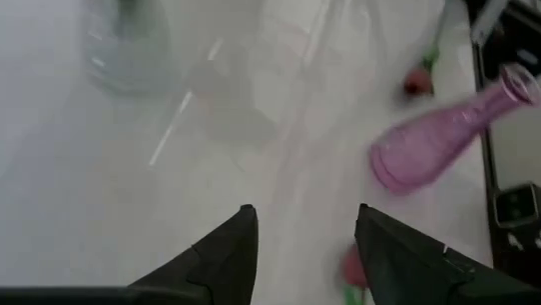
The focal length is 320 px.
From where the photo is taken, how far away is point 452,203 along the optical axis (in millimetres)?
356

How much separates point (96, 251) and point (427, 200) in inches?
12.51

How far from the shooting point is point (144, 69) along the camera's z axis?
0.993ft

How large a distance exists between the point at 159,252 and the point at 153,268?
0.012m

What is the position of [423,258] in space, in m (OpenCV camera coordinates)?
(0.033, 0.023, 0.067)

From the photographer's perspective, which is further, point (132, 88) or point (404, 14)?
point (404, 14)

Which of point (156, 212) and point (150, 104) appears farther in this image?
point (150, 104)

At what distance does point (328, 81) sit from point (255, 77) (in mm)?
90

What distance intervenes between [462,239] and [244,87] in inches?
11.18

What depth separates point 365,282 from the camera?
0.249 meters

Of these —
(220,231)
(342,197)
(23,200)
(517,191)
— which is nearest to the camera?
(220,231)

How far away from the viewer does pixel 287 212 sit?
285 mm

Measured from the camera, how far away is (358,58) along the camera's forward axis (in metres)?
0.412

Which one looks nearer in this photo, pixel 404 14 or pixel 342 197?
pixel 342 197

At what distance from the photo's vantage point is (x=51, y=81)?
269 millimetres

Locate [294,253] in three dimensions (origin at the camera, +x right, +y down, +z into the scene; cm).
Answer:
(2.1, 8.5, 27.1)

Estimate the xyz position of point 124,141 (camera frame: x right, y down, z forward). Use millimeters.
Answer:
(-119, -9, 266)

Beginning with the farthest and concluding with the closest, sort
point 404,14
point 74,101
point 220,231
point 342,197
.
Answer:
point 404,14 → point 342,197 → point 74,101 → point 220,231

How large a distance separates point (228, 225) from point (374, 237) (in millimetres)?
41

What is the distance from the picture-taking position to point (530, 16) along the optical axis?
0.626m

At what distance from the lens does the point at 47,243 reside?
21.8 cm

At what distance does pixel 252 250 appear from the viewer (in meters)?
0.089

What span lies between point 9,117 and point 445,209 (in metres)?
0.413
